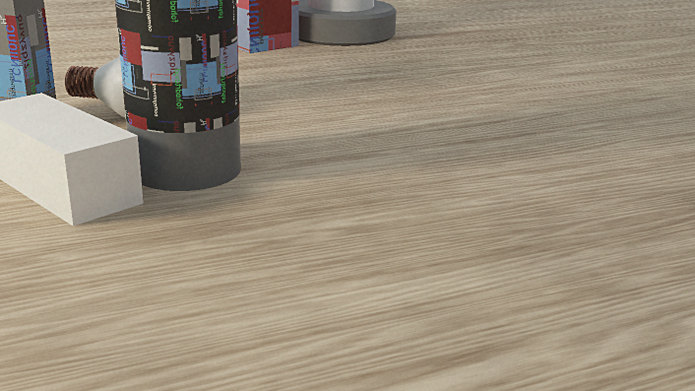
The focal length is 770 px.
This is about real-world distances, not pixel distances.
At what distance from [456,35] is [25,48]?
1.817 ft

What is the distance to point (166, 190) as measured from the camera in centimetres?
50.3

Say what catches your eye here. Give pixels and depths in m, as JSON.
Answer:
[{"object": "block", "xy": [60, 157], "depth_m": 0.436}]

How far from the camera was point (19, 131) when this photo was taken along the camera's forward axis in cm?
46.7

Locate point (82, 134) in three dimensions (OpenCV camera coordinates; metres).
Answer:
(-0.161, -0.037, 0.464)

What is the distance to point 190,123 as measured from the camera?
0.486 meters

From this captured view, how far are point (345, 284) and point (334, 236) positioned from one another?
5.4cm

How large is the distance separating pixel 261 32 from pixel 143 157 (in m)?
0.391

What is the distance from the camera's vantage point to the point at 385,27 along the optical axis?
91.5cm

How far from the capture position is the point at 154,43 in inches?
18.28

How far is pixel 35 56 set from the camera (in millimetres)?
586

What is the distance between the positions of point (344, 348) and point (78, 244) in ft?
0.576

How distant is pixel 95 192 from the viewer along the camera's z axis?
45.5 cm

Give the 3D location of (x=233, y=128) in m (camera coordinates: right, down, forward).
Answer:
(-0.076, -0.044, 0.512)

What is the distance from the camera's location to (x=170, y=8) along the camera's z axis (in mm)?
455
